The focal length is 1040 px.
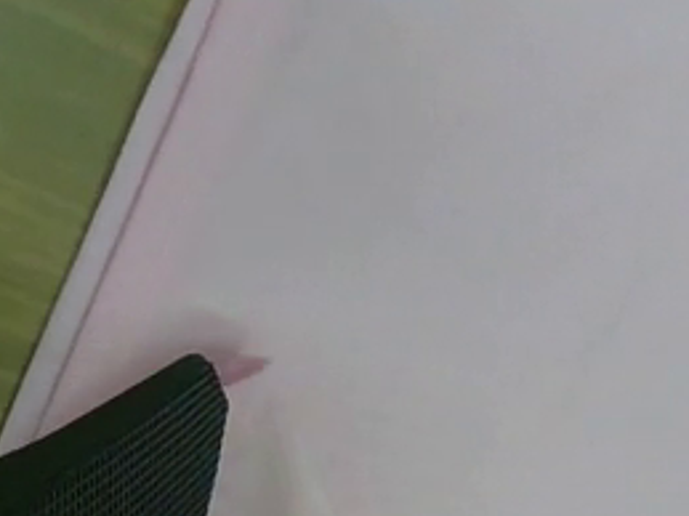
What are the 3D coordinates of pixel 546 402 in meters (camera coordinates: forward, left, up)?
(0.350, -0.069, -0.049)

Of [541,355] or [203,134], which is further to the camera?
[541,355]

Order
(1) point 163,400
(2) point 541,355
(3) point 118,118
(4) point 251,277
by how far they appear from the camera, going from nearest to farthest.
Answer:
(1) point 163,400
(3) point 118,118
(4) point 251,277
(2) point 541,355

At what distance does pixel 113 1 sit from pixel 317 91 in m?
0.060

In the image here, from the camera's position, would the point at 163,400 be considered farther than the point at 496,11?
No

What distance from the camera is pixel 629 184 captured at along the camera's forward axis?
0.353 metres

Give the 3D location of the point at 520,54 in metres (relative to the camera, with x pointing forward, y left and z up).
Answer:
(0.328, -0.056, 0.065)

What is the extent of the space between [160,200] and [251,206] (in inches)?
0.99

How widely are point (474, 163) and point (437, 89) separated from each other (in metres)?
0.027

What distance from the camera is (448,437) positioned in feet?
1.098

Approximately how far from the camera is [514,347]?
34.2 cm

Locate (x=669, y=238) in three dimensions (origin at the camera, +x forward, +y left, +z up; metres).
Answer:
(0.364, -0.117, 0.007)

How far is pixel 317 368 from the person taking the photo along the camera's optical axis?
1.025ft

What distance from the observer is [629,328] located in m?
0.361

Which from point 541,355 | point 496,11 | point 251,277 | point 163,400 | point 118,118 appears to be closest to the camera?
point 163,400

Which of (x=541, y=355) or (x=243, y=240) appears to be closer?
(x=243, y=240)

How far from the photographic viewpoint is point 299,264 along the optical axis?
0.306m

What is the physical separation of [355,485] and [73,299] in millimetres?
102

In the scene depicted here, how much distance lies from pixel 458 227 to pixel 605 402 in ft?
0.294

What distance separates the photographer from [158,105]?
0.283m

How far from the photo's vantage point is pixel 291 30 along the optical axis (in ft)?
0.970

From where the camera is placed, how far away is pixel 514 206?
33.5cm

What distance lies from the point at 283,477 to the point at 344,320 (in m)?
0.049
